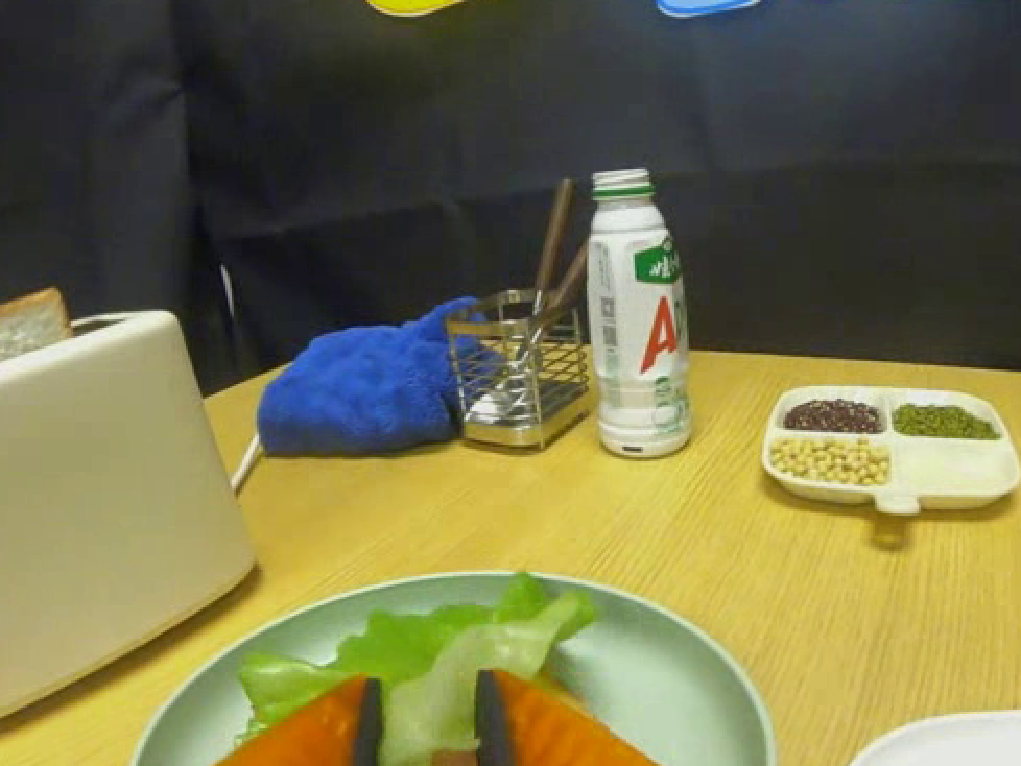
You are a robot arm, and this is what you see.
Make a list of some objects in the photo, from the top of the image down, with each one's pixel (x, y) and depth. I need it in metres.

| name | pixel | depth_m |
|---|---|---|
| white bottle | [637, 307] | 0.403 |
| metal wire basket | [523, 374] | 0.476 |
| blue cloth | [381, 389] | 0.503 |
| white divided tray | [925, 472] | 0.312 |

